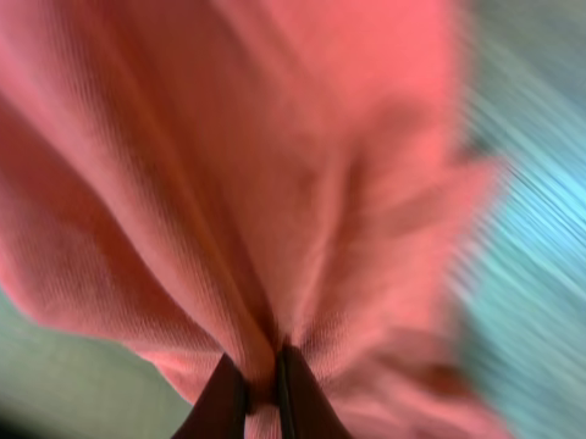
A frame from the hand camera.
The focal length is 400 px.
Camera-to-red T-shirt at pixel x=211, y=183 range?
Along the camera's viewing axis, the red T-shirt at pixel x=211, y=183 is 12.6 cm out.
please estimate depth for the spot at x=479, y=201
The z-distance from the camera to the spot at x=479, y=201 is 12.8 cm.
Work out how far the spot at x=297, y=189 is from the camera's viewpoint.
In camera coordinates, the spot at x=297, y=189 has a depth of 12.7 cm.
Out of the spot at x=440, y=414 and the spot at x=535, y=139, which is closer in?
From the camera's viewpoint, the closer of the spot at x=440, y=414 and the spot at x=535, y=139 is the spot at x=535, y=139.
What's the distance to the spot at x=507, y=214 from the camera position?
The spot at x=507, y=214 is at a depth of 12.8 cm.
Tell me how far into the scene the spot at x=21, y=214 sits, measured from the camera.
Relative to the camera, the spot at x=21, y=214 sits at a depth of 13.1 cm.
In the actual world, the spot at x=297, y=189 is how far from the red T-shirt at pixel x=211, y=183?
The actual distance between the spot at x=297, y=189 and the red T-shirt at pixel x=211, y=183 is close to 2.7 cm.
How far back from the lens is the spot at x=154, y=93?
The distance between the lens and the spot at x=154, y=93 is 11.7 cm.
